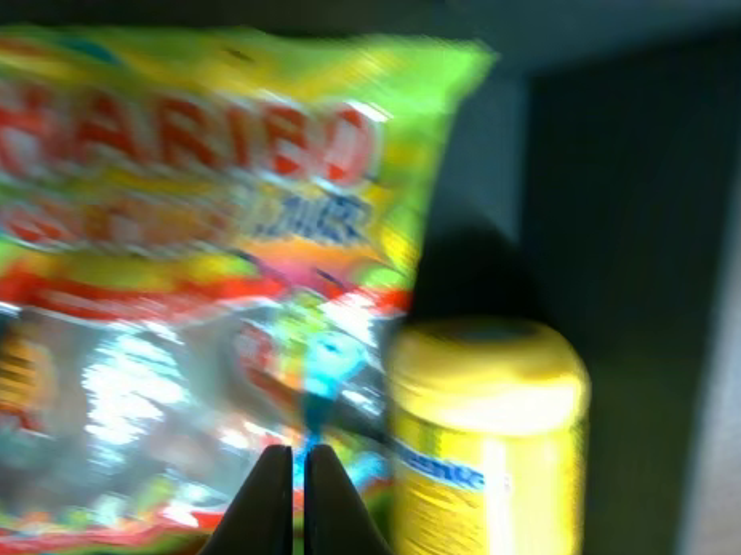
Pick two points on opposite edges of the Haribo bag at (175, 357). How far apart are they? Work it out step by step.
Physical size ≈ 15.4 cm
Edges: (165, 29), (181, 544)
Size in the image = √((181 - 165)² + (544 - 29)²) = 515 px
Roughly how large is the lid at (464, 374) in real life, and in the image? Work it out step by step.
Physical size ≈ 5.7 cm
Edges: (389, 371), (585, 380)
Size in the image = √((585 - 389)² + (380 - 371)²) = 196 px
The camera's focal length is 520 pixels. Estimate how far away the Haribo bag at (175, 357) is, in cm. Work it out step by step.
Distance from the camera = focal length · physical size / size in the image = 520 · 15.4 / 515 = 15.5 cm
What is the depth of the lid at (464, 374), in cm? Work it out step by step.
Distance from the camera = focal length · physical size / size in the image = 520 · 5.7 / 196 = 15.1 cm
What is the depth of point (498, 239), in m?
0.18
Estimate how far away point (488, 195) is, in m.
0.18
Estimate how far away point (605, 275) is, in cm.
14.8
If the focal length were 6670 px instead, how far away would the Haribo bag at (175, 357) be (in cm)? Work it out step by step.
Distance from the camera = focal length · physical size / size in the image = 6670 · 15.4 / 515 = 199.5 cm
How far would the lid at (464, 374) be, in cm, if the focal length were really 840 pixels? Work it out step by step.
Distance from the camera = focal length · physical size / size in the image = 840 · 5.7 / 196 = 24.4 cm
